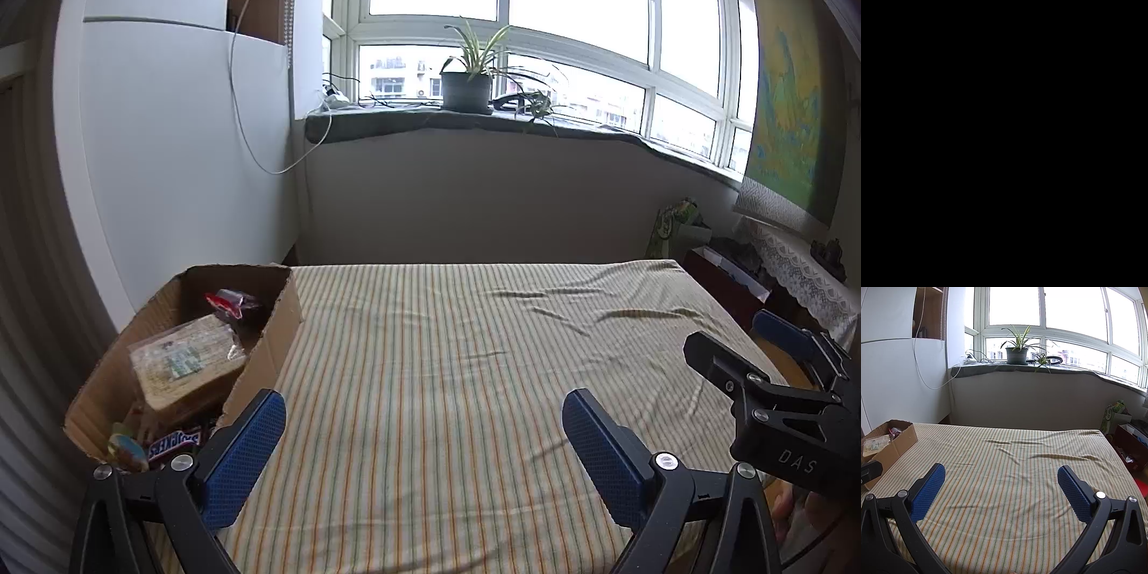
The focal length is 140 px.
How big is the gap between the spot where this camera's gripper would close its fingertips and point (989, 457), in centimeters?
21.5

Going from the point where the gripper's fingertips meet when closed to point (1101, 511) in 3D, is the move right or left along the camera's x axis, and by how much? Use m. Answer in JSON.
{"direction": "right", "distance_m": 0.054}

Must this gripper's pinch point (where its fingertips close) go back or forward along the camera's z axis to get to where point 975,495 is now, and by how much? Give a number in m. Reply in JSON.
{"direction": "forward", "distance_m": 0.107}

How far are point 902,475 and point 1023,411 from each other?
74.0cm

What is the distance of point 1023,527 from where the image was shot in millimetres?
181

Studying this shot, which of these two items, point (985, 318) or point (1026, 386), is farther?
point (985, 318)

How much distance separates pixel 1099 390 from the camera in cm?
70.8

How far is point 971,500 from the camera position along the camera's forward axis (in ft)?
0.74

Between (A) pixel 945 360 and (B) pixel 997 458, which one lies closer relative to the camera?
(B) pixel 997 458

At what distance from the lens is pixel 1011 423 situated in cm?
89.8

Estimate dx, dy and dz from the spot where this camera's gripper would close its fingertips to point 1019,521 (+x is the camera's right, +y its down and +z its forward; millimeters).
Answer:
(29, 121, 62)

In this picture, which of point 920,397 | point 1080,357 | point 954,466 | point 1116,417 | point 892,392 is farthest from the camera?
point 1080,357

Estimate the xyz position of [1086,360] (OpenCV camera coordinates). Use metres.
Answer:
(1.004, -0.834, 1.269)

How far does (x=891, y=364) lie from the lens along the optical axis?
35.4 cm

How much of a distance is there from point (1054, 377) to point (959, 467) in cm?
70.5

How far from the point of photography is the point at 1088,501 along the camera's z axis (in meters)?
0.06

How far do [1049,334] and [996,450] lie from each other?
1474mm

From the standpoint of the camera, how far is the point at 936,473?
90 mm

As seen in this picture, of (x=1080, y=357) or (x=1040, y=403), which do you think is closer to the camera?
(x=1040, y=403)

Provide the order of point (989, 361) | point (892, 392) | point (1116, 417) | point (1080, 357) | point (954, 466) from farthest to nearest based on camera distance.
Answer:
point (1080, 357) > point (989, 361) > point (1116, 417) > point (892, 392) > point (954, 466)

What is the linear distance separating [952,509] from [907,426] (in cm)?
33.4

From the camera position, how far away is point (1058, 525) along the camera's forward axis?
0.582ft

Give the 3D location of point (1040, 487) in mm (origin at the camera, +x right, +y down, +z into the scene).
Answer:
(75, 118, 258)

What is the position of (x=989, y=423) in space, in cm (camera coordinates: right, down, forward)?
(-10.0, -4.6, 92.5)

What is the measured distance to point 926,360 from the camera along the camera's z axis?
1.886ft

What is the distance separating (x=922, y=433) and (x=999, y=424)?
557 millimetres

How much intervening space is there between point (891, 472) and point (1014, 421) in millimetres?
751
